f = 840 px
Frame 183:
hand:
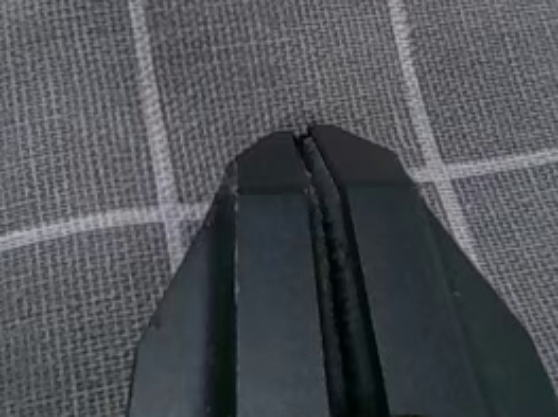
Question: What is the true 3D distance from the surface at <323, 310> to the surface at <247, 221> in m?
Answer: 0.011 meters.

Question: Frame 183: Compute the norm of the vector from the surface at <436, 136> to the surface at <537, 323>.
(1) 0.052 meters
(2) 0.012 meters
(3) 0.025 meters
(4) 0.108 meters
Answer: 3

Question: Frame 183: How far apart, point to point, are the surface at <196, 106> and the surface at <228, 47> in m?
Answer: 0.009 meters.

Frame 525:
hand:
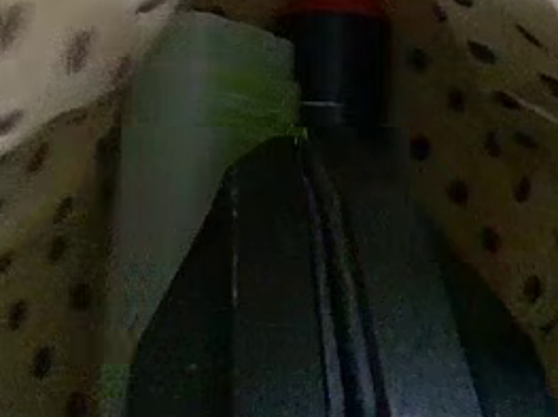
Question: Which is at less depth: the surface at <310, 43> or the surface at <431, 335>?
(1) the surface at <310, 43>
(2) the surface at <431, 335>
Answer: 2

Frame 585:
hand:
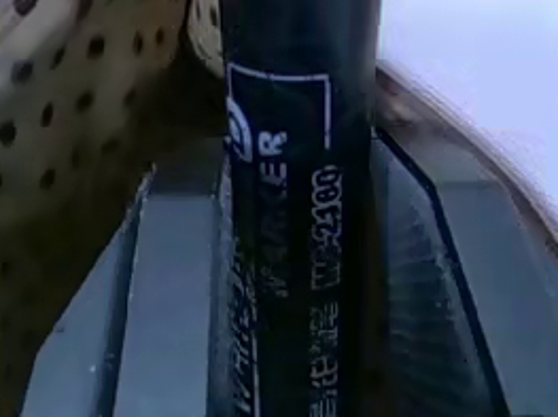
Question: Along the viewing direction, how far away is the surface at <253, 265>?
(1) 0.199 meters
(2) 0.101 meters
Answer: 2

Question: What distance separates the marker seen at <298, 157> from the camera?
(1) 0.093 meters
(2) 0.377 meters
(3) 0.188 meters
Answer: 1

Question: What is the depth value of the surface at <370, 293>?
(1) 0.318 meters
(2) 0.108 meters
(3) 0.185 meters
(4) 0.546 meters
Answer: 2

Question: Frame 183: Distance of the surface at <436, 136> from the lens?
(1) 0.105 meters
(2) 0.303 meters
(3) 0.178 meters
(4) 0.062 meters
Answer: 1

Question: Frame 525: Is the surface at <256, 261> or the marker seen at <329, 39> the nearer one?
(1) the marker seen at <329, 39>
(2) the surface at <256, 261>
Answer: 2

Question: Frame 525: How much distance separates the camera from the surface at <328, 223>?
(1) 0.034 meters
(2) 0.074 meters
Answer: 2

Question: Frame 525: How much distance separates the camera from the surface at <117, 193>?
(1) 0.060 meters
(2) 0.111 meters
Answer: 2

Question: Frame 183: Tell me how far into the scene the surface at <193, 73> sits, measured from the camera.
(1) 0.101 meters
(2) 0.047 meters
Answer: 1

